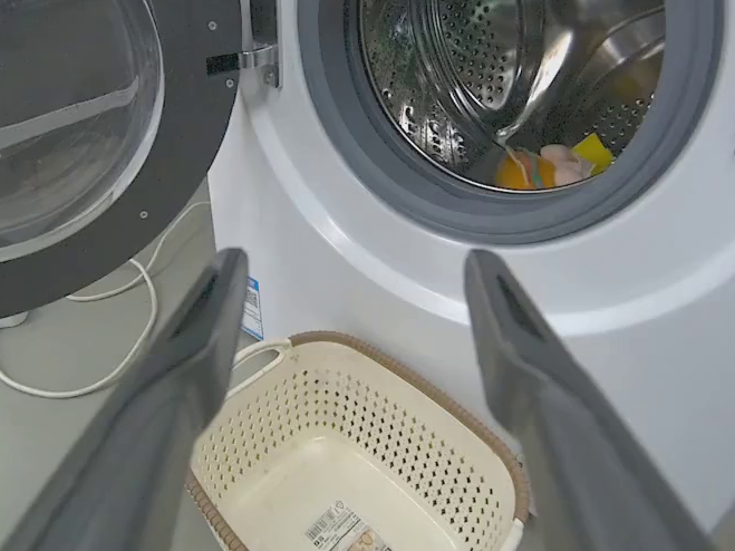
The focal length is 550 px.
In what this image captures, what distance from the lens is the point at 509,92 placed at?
0.80m

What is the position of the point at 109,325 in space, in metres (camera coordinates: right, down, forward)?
(-0.403, 0.077, 0.841)

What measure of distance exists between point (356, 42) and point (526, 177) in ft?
0.84

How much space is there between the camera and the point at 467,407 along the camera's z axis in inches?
22.46

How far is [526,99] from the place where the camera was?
79.6 cm

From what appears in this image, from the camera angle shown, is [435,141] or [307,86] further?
[435,141]

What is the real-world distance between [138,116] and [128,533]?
0.40 m

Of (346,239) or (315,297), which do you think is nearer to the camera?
(346,239)

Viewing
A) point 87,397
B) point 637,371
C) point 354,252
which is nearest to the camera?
point 637,371

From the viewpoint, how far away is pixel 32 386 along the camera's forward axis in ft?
2.42

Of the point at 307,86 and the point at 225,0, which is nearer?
the point at 225,0

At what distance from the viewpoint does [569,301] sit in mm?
468

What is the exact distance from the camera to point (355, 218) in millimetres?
573

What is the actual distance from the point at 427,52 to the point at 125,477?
0.83 meters

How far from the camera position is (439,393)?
1.886 feet

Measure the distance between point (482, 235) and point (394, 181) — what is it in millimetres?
101

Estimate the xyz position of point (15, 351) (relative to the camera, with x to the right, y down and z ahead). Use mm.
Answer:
(-521, 114, 786)

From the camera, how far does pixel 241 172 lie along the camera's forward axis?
0.62 meters

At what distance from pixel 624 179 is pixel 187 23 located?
14.79 inches

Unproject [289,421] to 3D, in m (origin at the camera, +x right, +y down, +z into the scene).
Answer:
(-0.095, 0.174, 0.668)

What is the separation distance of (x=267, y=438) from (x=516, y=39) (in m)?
0.63

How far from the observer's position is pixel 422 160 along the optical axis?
584mm

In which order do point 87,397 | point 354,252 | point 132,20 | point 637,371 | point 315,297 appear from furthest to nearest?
point 87,397
point 315,297
point 354,252
point 637,371
point 132,20
